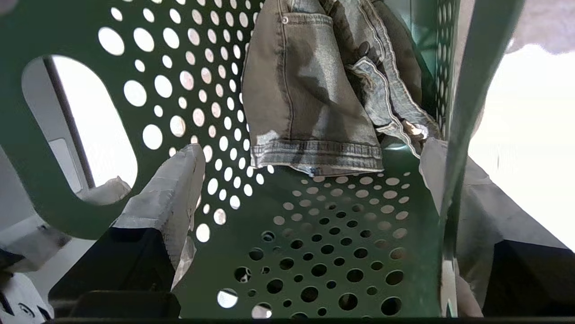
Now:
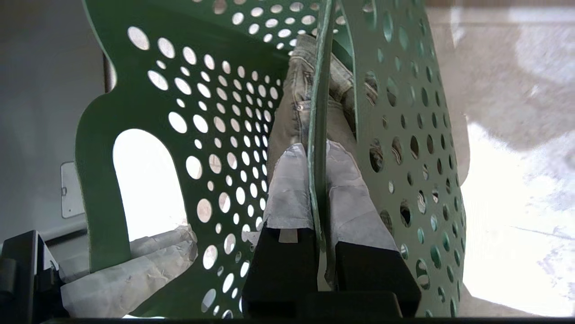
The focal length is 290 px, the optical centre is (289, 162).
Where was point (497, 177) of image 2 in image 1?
[553, 131]
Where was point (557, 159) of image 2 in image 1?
out of view
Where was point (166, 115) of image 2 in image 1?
moved
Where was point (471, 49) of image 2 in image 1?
out of view
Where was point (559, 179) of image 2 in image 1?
out of view
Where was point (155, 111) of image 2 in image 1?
moved
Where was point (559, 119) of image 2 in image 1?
out of view
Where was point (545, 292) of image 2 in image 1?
out of view
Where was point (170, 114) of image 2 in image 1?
moved
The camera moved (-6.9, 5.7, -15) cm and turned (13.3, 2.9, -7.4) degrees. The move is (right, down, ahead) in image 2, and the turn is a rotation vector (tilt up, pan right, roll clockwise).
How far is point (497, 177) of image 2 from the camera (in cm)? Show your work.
Match in image 1: (553, 131)
Lens distortion: small
Corrected for the turn = (553, 131) rotated by (-13.3, -2.9, 7.4) degrees = (529, 231)
Disparity in y = 231 − 177 = 54 px
Pixels from centre = 231 − 162 = 69 px
Depth = (focal length × move down − pixels from centre × move ahead) / disparity = (290 × 5.7 − 69 × (-15)) / 54 = (1653 − (-1035)) / 54 = 2688 / 54 = 49.8 cm
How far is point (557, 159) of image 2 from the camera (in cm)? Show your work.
Match in image 1: out of view, so can't triangulate
Depth ≈ 47.0 cm
